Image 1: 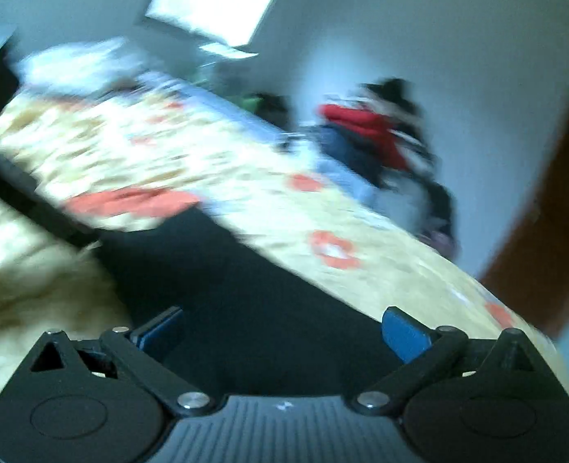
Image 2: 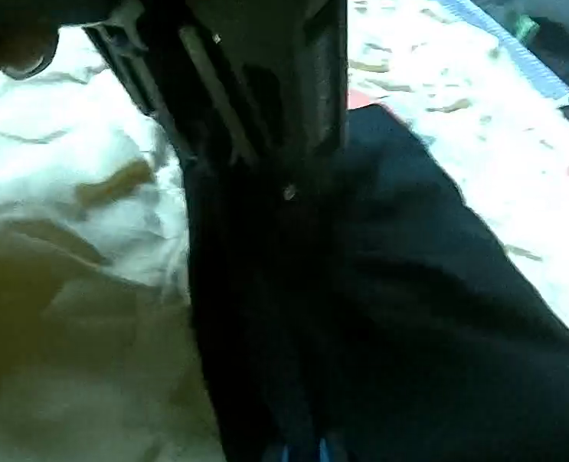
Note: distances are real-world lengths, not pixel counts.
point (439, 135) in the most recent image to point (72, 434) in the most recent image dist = 378 mm
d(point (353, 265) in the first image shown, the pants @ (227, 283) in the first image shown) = 247 mm
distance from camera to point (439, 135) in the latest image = 441 mm
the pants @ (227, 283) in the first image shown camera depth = 274 mm
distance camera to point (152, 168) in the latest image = 234 mm
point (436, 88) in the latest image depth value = 546 mm
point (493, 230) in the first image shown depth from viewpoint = 2043 mm
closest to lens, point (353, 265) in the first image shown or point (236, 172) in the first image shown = point (353, 265) in the first image shown
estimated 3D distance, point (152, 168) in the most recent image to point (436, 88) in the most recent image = 391 mm
